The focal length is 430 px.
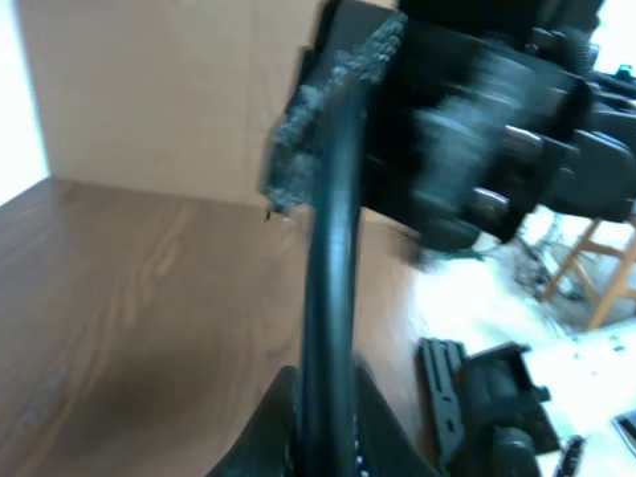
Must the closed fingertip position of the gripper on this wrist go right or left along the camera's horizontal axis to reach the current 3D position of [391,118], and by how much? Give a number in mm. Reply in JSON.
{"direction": "right", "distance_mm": 25}

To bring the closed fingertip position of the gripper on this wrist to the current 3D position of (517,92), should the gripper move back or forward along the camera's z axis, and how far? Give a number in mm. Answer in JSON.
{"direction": "forward", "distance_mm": 32}

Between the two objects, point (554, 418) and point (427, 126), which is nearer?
point (427, 126)

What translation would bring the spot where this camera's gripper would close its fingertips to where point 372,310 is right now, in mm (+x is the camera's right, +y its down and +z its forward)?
(85, 79, 575)

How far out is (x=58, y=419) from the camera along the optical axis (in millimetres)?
453

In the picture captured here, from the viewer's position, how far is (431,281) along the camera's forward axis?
0.760m

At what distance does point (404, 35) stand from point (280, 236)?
698 millimetres

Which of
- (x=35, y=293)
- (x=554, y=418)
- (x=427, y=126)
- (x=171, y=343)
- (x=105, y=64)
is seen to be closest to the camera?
(x=427, y=126)

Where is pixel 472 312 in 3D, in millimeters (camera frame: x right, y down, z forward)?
(770, 367, 2128)

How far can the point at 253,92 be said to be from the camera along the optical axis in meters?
0.809

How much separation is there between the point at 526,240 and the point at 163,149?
8.443ft

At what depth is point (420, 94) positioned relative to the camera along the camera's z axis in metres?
0.141

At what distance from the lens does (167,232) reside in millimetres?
792

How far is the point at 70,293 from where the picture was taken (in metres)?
0.621

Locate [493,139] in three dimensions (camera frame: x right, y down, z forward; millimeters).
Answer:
(53, -30, 129)

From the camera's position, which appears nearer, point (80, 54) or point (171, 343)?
point (171, 343)

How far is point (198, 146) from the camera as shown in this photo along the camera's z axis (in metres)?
0.865

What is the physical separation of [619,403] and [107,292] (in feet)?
2.042

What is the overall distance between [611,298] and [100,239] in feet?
6.299

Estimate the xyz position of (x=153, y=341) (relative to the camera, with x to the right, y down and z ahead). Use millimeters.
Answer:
(-215, 134, 562)

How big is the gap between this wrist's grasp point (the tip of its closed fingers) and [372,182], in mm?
85

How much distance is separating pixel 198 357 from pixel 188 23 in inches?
22.59

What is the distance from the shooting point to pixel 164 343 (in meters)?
0.560

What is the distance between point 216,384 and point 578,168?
447mm

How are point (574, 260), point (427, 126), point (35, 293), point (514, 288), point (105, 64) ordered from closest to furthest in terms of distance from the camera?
point (427, 126) → point (35, 293) → point (105, 64) → point (574, 260) → point (514, 288)

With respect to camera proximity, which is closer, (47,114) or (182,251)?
(182,251)

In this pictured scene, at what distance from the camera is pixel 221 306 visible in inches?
24.95
